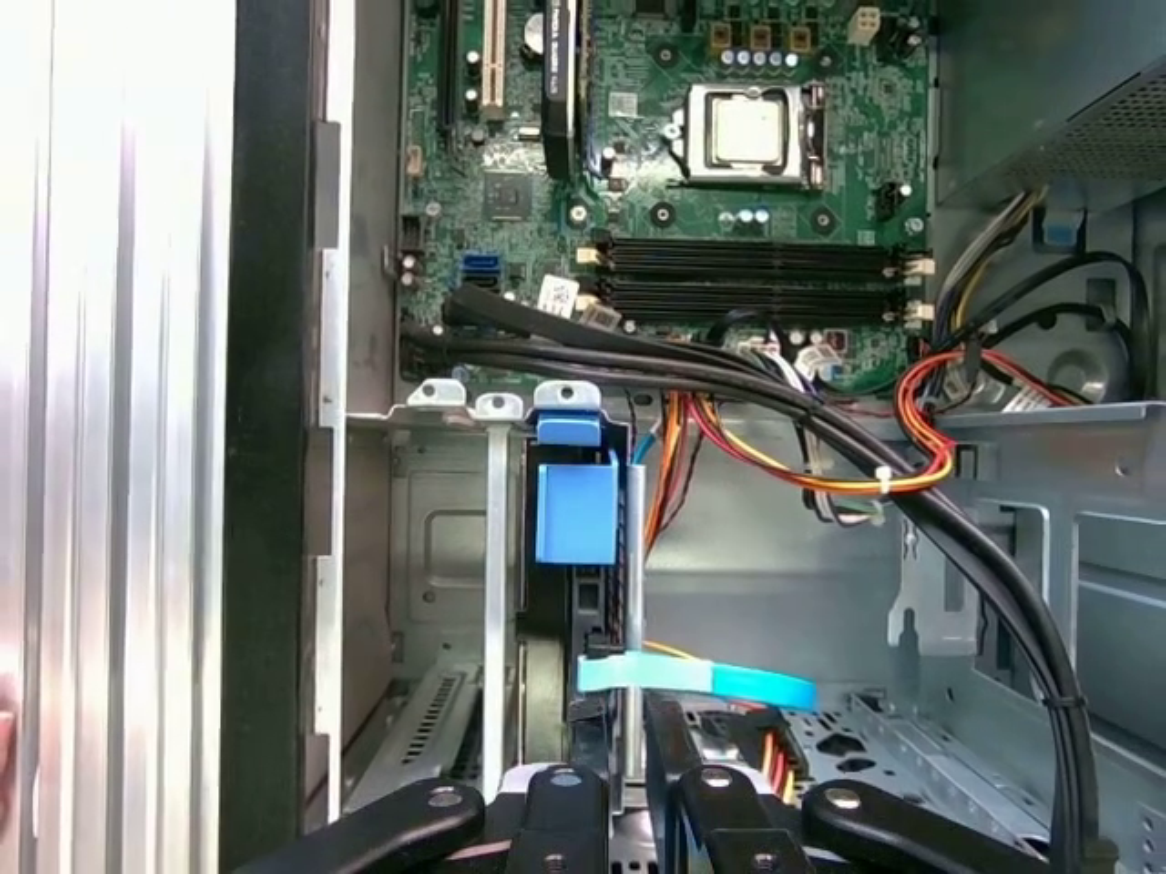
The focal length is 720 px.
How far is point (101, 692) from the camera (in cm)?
34.2
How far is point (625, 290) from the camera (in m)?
0.326
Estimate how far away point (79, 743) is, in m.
0.341
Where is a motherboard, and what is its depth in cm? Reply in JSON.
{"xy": [658, 168], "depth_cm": 33.2}
